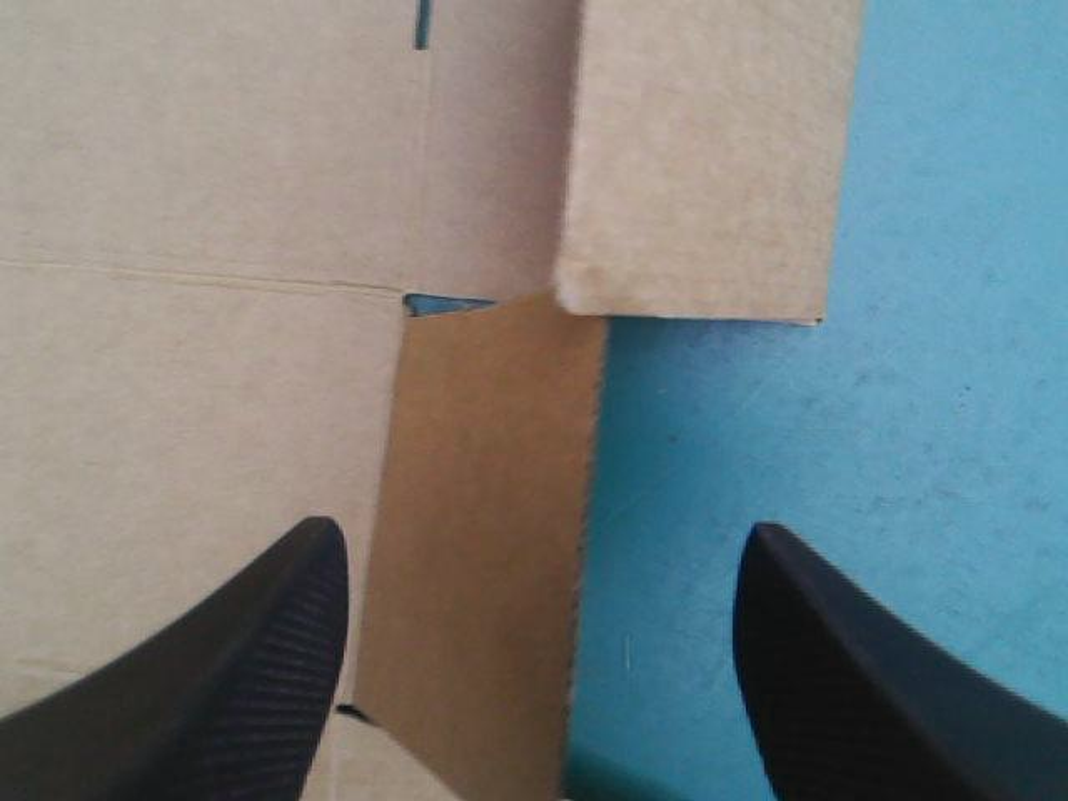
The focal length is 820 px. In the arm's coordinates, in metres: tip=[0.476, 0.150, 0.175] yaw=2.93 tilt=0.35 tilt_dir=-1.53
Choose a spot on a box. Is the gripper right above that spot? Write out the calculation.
Box: pixel (239, 176)
Spot straight below the gripper: (567, 478)
Offset right in the image ≈ -0.087 m
Offset up in the image ≈ 0.076 m
Image right, in the arm's axes = (cos(yaw), sin(yaw)) = (cos(2.93), sin(2.93)) = (-0.978, 0.210)
Image up, in the arm's axes = (-sin(yaw), cos(yaw)) = (-0.210, -0.978)
Move = offset right × image right + offset up × image up = -0.087 × (-0.978, 0.210) + 0.076 × (-0.210, -0.978) = (0.069, -0.093) m
New position = tip + move = (0.476, 0.150) + (0.069, -0.093) = (0.545, 0.057) m
Distance to move = √(0.069² + (-0.093)²) = 0.116 m
Lined up (within 0.02 m)? 0.116 ≥ 0.02, so no
